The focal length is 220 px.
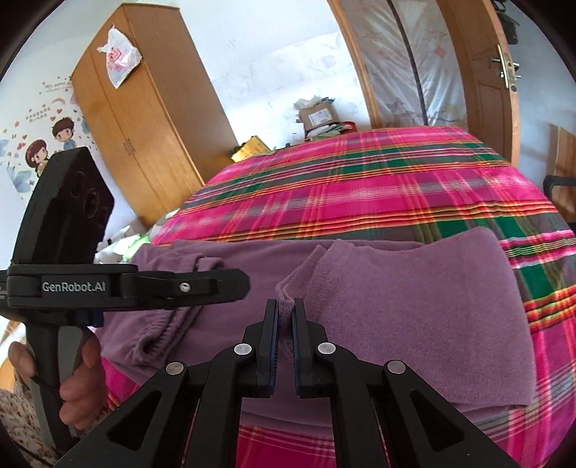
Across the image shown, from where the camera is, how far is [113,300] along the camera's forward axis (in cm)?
6.8

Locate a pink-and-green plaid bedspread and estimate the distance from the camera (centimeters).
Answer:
(360, 187), 30.6 centimeters

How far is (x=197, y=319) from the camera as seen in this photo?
0.665 feet

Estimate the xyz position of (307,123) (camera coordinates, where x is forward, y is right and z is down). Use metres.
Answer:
(1.181, 0.124, -0.742)

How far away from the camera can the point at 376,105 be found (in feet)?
3.657

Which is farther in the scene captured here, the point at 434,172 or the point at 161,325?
the point at 434,172

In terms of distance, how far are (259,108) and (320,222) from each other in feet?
4.556

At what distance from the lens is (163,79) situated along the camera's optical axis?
32.14 inches

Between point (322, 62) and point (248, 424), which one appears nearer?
point (248, 424)

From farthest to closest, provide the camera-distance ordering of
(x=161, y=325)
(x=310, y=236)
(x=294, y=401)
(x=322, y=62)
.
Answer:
1. (x=322, y=62)
2. (x=310, y=236)
3. (x=161, y=325)
4. (x=294, y=401)

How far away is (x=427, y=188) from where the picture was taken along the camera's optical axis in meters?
0.251

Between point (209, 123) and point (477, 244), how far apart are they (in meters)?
1.489

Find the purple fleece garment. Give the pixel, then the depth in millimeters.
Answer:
(414, 306), 117 millimeters

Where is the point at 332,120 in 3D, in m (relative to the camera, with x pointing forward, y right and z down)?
(1.141, 0.270, -0.754)

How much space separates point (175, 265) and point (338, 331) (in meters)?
0.221

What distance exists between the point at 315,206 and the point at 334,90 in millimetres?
1236

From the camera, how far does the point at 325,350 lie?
7.3 cm

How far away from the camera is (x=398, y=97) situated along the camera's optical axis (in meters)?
1.203

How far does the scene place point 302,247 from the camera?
0.217m
